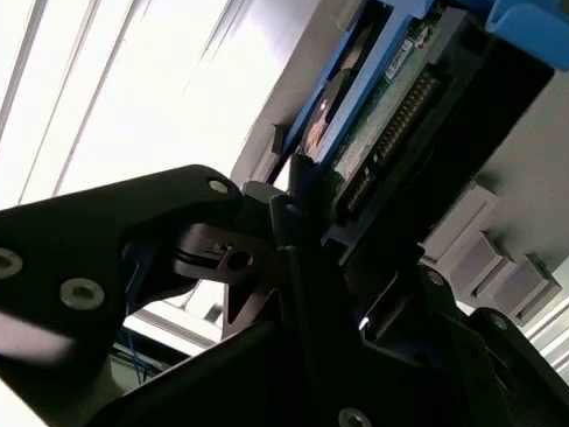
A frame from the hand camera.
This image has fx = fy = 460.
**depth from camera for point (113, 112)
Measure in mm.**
253

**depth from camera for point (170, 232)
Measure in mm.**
103

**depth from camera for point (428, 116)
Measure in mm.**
97

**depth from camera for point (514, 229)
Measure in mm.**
270

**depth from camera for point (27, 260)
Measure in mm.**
72

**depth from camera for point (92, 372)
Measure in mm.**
70

